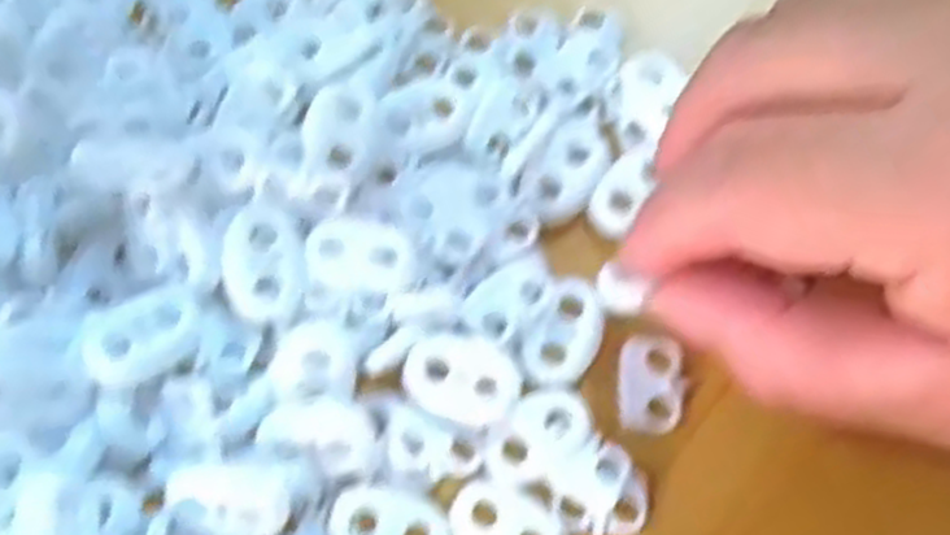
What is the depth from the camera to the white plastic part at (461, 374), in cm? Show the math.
Opposite edges: (401, 379), (522, 378)
True span across the view ~ 2.3 cm
Span in the image = sqrt((522 - 401)**2 + (379 - 378)**2) = 121 px
Focal length ~ 1010 px
Depth = focal length * true span / span in the image = 1010 * 2.3 / 121 = 19.2 cm
